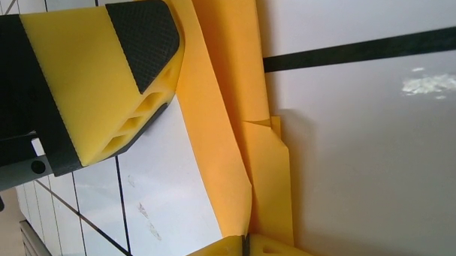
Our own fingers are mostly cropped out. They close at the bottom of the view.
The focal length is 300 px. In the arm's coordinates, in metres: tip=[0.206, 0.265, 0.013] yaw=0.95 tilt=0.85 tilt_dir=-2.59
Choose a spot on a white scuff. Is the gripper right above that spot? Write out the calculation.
White scuff: pixel (441, 82)
Spot straight below the gripper: (257, 246)
Offset right in the picture ~ 0.048 m
Offset up in the picture ~ 0.050 m
Picture right, in the arm's axes = (cos(yaw), sin(yaw)) = (cos(0.95), sin(0.95)) = (0.582, 0.813)
Picture up, in the arm's axes = (-sin(yaw), cos(yaw)) = (-0.813, 0.582)
Move = offset right * picture right + offset up * picture up = 0.048 * (0.582, 0.813) + 0.050 * (-0.813, 0.582) = (-0.013, 0.068) m
New position = tip + move = (0.206, 0.265) + (-0.013, 0.068) = (0.193, 0.333) m
Distance to move = sqrt((-0.013)**2 + 0.068**2) = 0.069 m
Lined up (within 0.02 m)? 0.069 >= 0.02, so no
